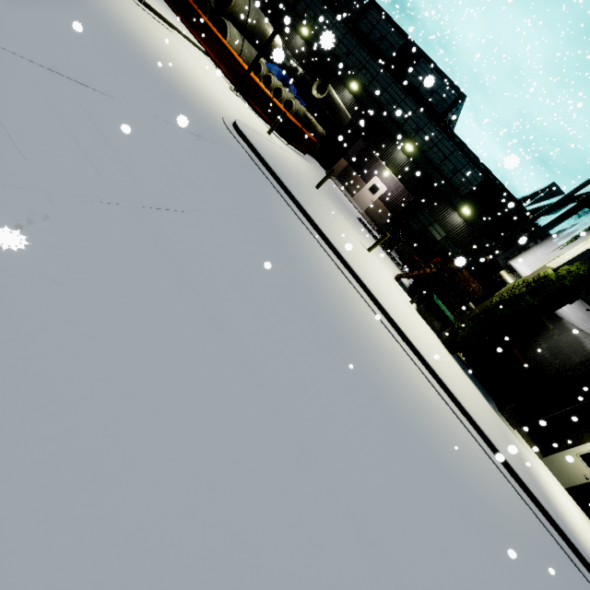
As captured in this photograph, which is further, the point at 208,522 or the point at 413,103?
the point at 413,103

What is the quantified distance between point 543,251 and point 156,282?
19.4 m

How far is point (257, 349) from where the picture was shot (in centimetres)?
419

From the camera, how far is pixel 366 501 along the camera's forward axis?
3877 millimetres

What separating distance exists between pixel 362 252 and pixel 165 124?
8.83 metres

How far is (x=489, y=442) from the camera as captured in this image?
9039mm

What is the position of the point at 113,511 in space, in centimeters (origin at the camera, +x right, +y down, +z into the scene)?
(-125, 150, 204)

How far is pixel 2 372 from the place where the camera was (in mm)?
2076

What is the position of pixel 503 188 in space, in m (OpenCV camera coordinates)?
(13.37, -6.82, 18.89)

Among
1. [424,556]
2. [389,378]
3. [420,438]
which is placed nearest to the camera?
[424,556]

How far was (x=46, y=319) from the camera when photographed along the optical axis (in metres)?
2.48

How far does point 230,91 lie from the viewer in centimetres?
1484

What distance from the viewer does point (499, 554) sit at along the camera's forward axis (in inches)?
220

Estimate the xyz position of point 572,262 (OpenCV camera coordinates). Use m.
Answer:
(10.21, -1.21, 10.88)

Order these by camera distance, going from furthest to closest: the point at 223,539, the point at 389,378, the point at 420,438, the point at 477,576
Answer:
the point at 389,378 → the point at 420,438 → the point at 477,576 → the point at 223,539

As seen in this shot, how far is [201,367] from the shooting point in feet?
10.9

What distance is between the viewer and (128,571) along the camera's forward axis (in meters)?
1.92

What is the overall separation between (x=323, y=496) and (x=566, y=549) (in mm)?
10131

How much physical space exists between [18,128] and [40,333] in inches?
113

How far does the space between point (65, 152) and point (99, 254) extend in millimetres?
1799

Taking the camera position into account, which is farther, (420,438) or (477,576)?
(420,438)

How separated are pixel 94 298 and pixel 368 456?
4.24 meters
